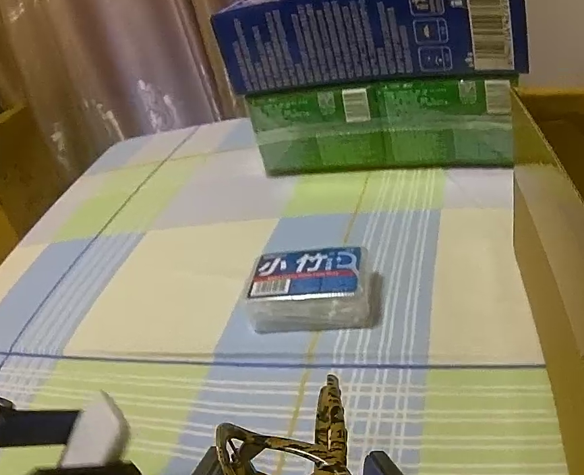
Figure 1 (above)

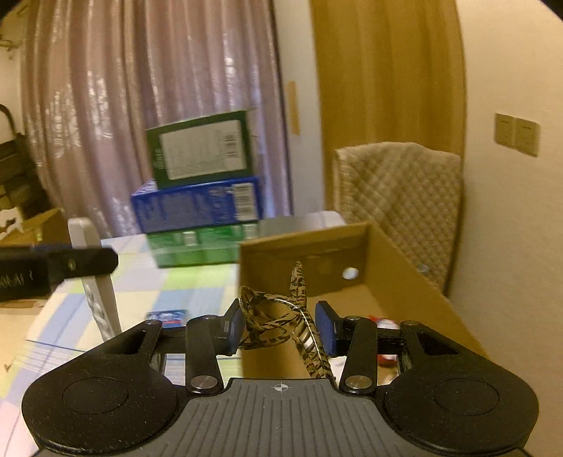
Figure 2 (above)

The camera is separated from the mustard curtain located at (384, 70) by 0.56 meters.
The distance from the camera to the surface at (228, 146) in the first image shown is 0.65 meters.
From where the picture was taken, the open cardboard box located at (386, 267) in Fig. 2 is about 0.37 meters away.
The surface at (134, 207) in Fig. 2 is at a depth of 0.49 meters.
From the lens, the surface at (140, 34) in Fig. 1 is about 1.49 meters away.
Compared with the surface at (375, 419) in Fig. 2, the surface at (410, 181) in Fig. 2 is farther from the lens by 0.62 meters.
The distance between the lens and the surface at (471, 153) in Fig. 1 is 0.46 meters.
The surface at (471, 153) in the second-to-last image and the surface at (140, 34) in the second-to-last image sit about 1.35 meters from each other.
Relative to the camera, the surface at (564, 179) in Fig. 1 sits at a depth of 0.19 meters.
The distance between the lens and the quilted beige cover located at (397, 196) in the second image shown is 0.68 meters.
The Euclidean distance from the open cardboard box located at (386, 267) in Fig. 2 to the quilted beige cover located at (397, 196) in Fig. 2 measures 0.39 meters.
